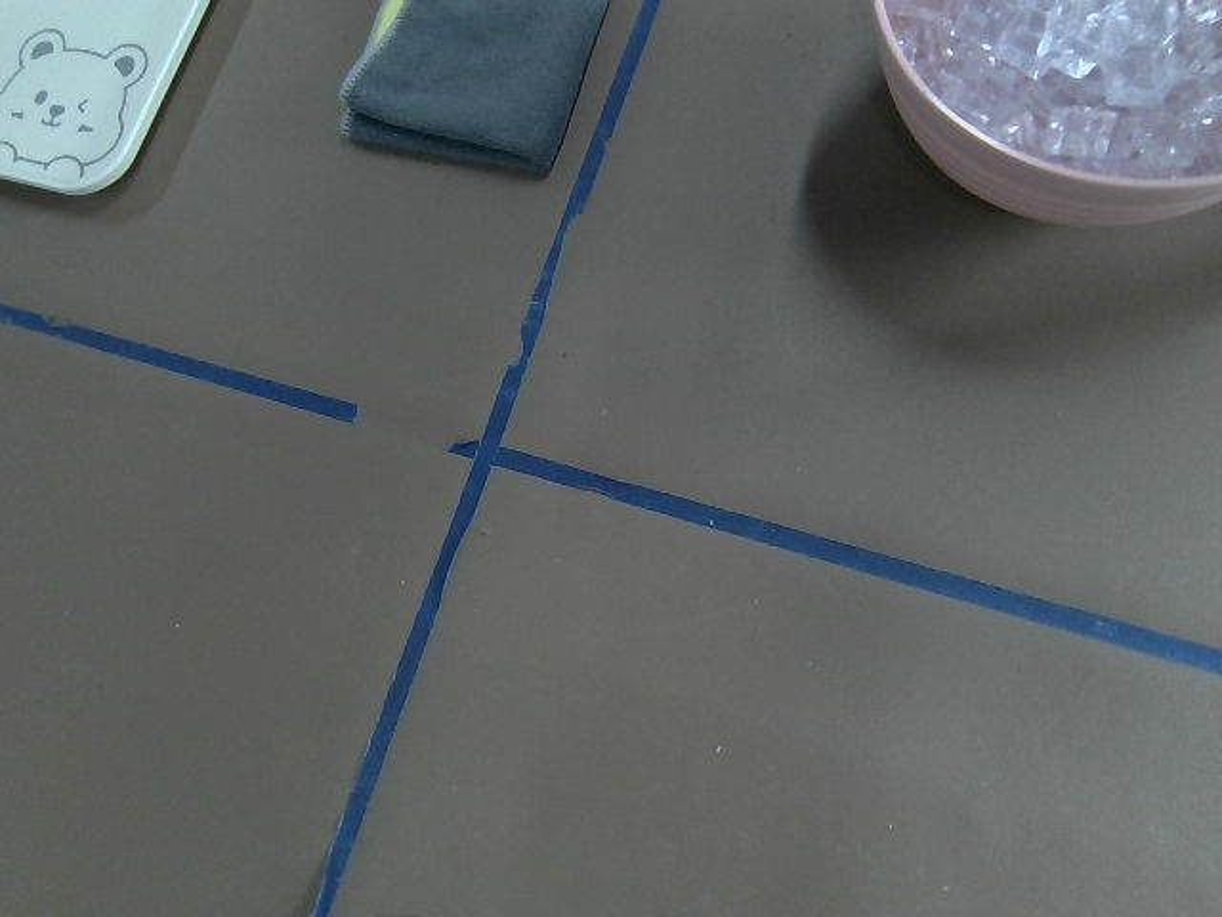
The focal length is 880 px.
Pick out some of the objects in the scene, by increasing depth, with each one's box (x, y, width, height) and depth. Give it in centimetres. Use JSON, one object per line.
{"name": "pink bowl", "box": [873, 0, 349, 225], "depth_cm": 33.8}
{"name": "gray folded cloth", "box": [342, 0, 267, 174], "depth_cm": 45.9}
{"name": "white bear tray", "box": [0, 0, 210, 195], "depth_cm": 52.1}

